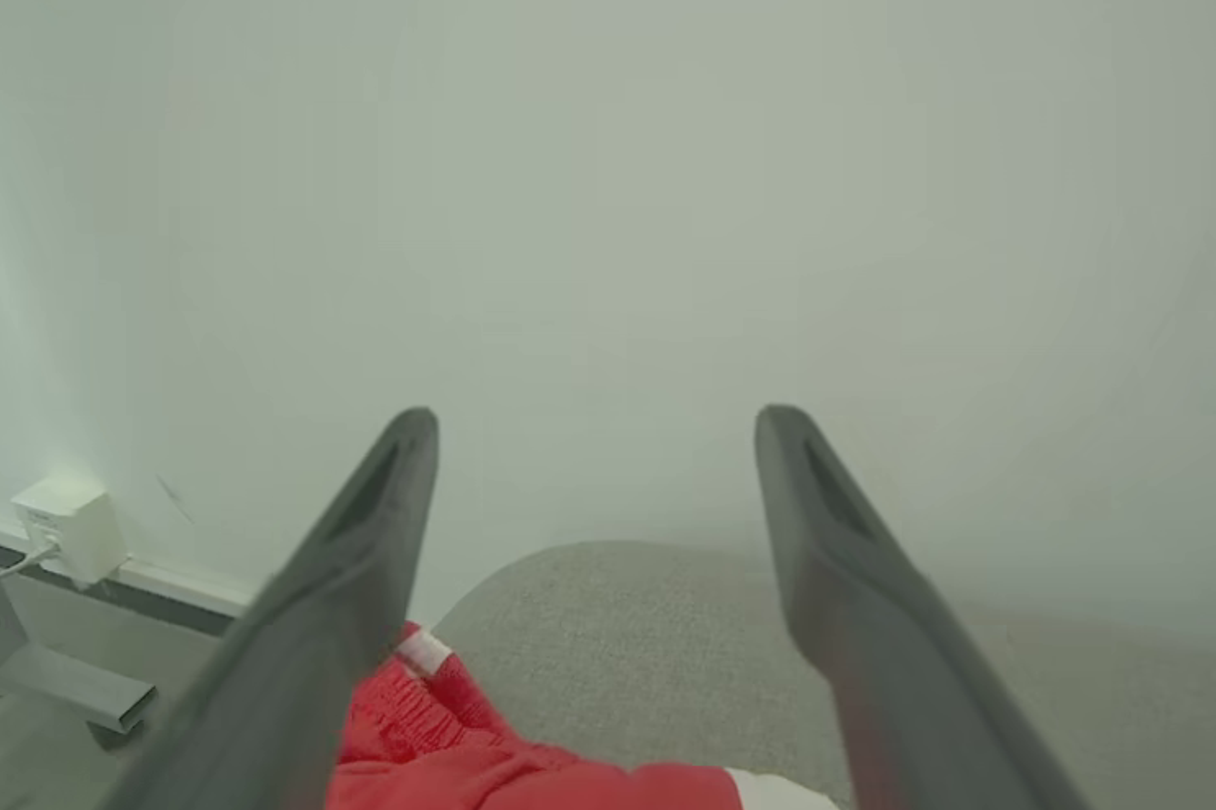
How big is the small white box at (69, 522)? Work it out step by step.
True size ≈ 11.8 cm
Opposite edges: (49, 478), (97, 580)
Apparent size = √((97 - 49)² + (580 - 478)²) = 113 px
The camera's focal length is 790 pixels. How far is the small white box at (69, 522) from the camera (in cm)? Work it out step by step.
Distance = focal length × true size / apparent size = 790 × 11.8 / 113 = 82.5 cm
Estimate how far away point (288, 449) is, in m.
0.670
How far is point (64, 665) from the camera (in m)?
0.703
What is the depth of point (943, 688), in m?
0.069
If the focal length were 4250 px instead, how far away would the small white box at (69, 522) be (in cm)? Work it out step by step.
Distance = focal length × true size / apparent size = 4250 × 11.8 / 113 = 443.8 cm
